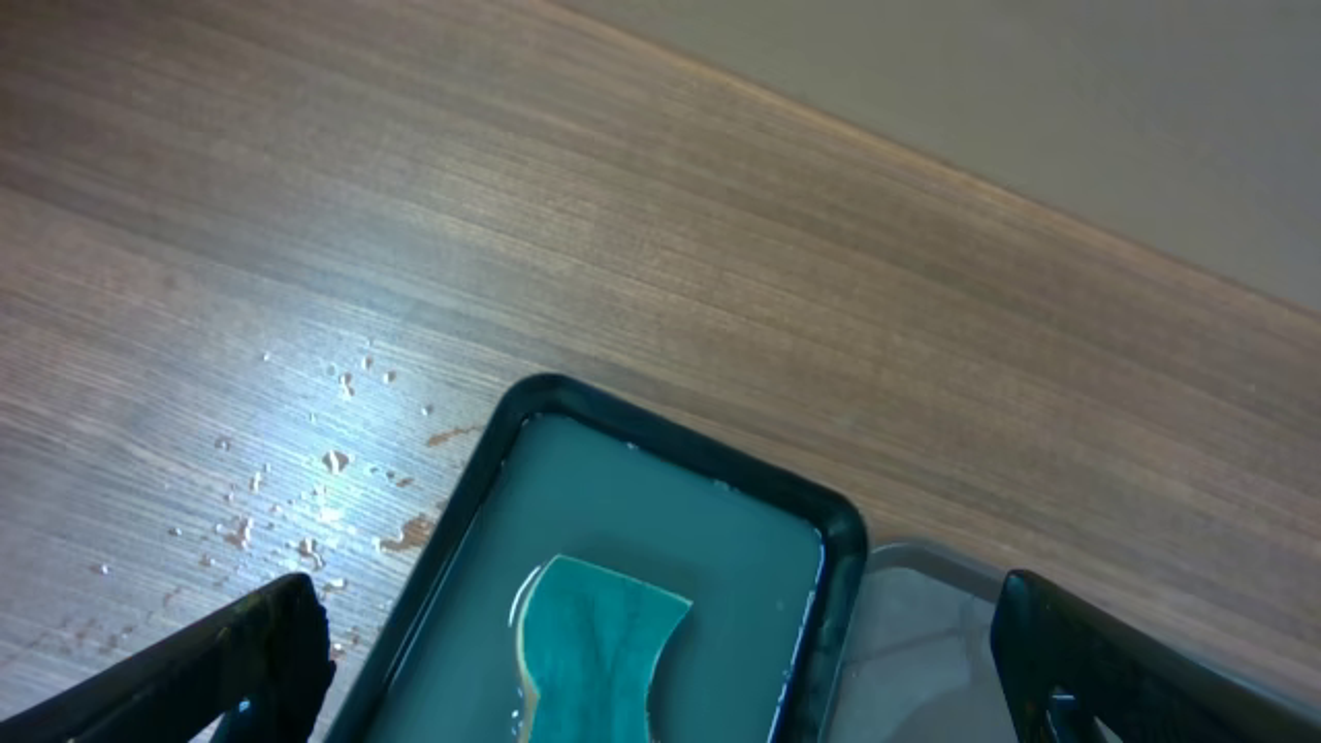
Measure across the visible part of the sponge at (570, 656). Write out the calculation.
Real size ~ 6.0 cm
Opposite edges: (516, 639), (649, 682)
Size in pixels = sqrt((649 - 516)**2 + (682 - 639)**2) = 140 px
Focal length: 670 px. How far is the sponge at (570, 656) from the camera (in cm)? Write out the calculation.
Distance from the camera = focal length * real size / size in pixels = 670 * 6.0 / 140 = 28.7 cm
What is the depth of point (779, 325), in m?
0.399
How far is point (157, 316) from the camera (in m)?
0.348
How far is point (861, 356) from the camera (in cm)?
39.9
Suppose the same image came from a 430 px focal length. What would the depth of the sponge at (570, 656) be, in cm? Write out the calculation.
Distance from the camera = focal length * real size / size in pixels = 430 * 6.0 / 140 = 18.4 cm
